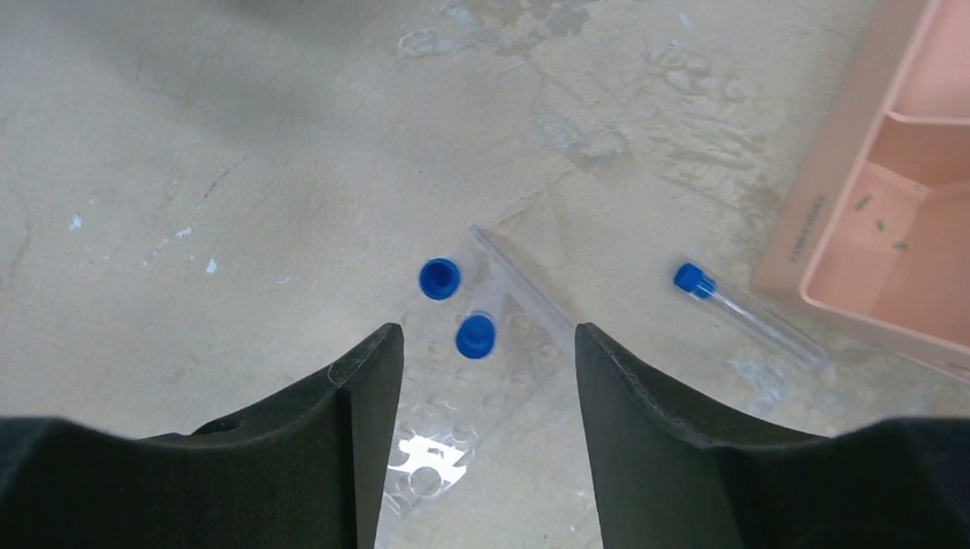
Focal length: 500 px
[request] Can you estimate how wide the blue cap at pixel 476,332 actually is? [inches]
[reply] Around 0.5 inches
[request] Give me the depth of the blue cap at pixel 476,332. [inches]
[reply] Around 6.3 inches
